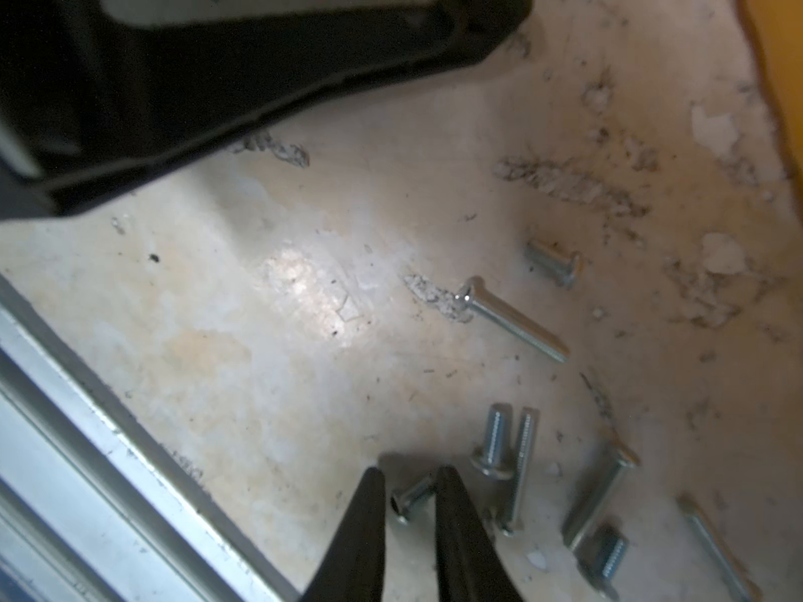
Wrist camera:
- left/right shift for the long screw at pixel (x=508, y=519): right 3.3 cm
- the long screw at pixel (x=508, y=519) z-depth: 9.8 cm
